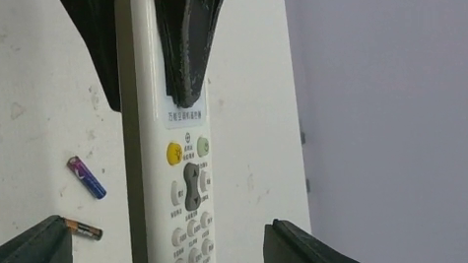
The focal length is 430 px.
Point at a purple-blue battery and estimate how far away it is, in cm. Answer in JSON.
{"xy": [78, 167], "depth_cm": 34.6}
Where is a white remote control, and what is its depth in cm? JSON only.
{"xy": [165, 128], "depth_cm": 14.4}
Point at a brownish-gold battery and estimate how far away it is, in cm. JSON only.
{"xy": [81, 228], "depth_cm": 34.5}
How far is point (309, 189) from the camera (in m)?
0.81
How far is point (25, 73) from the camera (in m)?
0.32
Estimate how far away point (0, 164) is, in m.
0.30
